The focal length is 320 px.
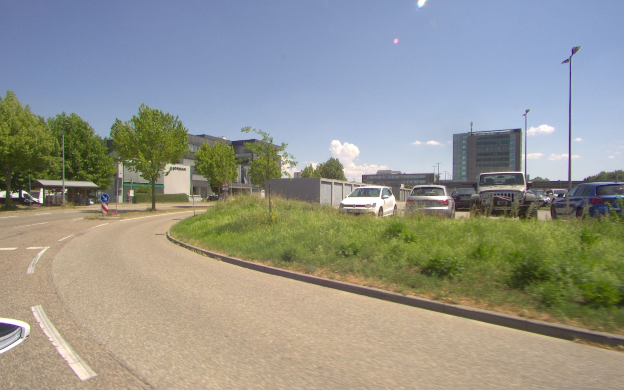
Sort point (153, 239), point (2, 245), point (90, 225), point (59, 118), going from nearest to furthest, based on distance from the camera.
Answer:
point (2, 245)
point (153, 239)
point (90, 225)
point (59, 118)

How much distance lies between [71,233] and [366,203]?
13.4m

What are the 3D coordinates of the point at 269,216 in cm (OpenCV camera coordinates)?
(-166, 59, 1229)

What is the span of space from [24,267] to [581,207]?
50.9 feet

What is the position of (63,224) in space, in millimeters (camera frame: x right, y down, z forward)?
(-14096, 1281, 18073)

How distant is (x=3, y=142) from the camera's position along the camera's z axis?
968 inches

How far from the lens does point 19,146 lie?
24.9m

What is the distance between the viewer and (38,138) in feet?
84.2

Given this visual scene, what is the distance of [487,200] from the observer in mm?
10663

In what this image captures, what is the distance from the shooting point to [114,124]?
2917 cm

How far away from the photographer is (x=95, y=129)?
41.2 meters

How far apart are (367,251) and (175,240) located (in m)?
8.27

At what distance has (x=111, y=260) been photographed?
8480 millimetres

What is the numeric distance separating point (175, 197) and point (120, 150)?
26.9 m

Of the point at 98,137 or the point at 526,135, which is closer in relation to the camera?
the point at 526,135

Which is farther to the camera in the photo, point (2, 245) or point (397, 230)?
point (2, 245)

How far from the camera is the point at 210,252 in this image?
370 inches

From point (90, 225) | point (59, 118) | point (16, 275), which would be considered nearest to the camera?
point (16, 275)

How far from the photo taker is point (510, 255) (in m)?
5.91

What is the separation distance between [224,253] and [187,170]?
186 ft

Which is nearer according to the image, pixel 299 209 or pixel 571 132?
pixel 299 209

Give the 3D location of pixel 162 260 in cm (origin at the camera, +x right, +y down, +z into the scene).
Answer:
(-400, 152, 849)

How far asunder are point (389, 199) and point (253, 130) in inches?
247
